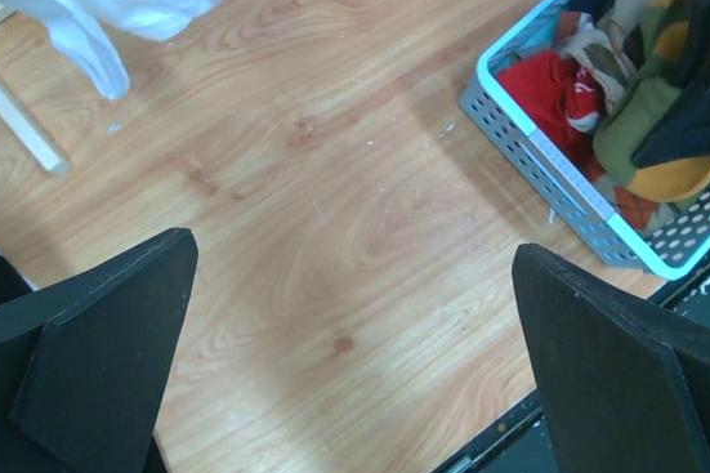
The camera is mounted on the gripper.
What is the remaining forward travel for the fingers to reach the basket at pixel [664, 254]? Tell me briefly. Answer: 14.6 centimeters from the fingertips.
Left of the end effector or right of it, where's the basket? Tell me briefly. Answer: Right, that's it.
